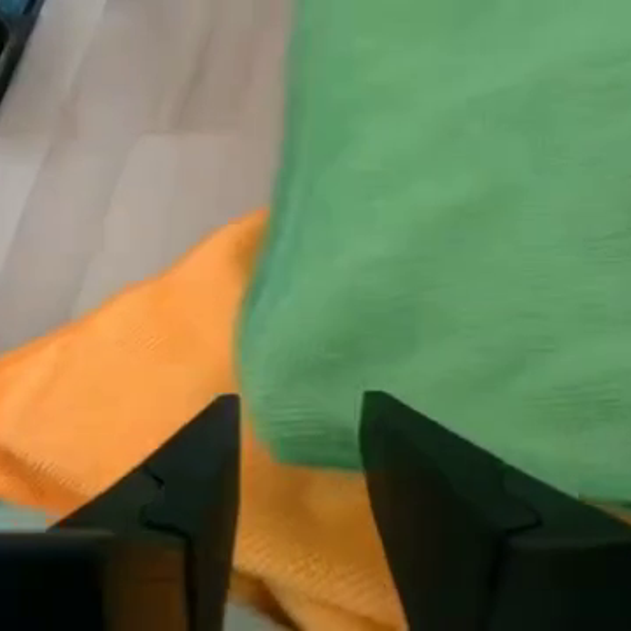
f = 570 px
The lateral and vertical move bringing the gripper in line with the bright green towel at [531, 270] is 6.3 centimetres to the right and 1.6 centimetres up.
The distance separating the orange towel at [60, 414] from the fingertips is 10.7 centimetres.
The bright green towel at [531, 270] lies at roughly 14.4 centimetres from the camera.
